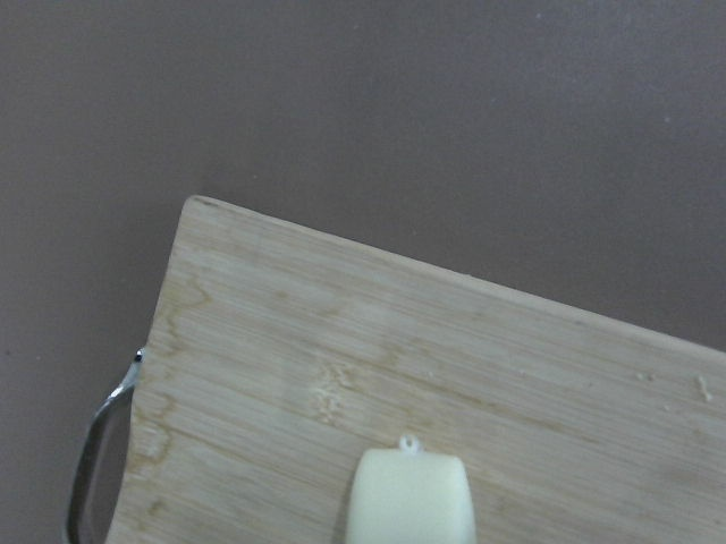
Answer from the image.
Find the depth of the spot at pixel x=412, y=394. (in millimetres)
179 millimetres

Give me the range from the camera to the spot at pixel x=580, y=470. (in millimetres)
171 millimetres

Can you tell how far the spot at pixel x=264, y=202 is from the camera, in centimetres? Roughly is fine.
21 centimetres

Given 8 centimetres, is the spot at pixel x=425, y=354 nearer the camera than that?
No

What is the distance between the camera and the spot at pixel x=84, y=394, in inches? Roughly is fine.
9 inches

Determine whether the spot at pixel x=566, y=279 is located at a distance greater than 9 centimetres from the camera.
Yes

